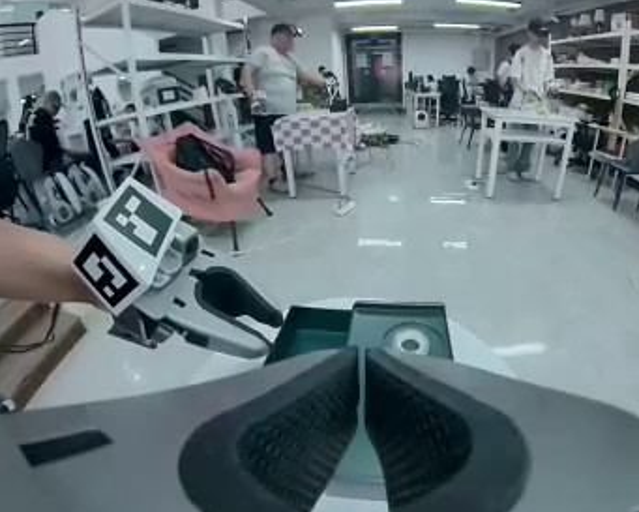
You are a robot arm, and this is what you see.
Question: How far away from the viewer does point x=615, y=115 sit?
Answer: 1.52 m

Question: How far away from the viewer does point x=366, y=105 sit?
Answer: 3.52 m

Question: How far away from the viewer does point x=490, y=203 sit?
Answer: 1.63 m

Question: How far away from the viewer does point x=465, y=310 sit?
Answer: 1.00 m

Question: How far away from the viewer does point x=355, y=38 sit?
Answer: 3.12 m

Question: How far away from the viewer does point x=514, y=274 sit?
Answer: 1.10 m

